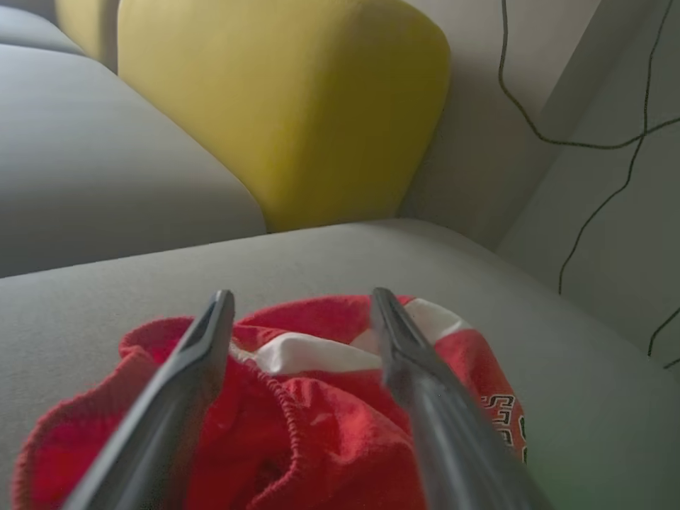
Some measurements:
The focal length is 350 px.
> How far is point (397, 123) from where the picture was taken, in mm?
571
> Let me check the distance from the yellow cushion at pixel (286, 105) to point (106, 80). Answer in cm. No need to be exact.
86
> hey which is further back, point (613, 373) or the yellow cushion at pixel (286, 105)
yellow cushion at pixel (286, 105)
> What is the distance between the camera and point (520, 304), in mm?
515
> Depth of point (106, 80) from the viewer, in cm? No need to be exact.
101
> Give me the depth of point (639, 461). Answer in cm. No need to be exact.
33
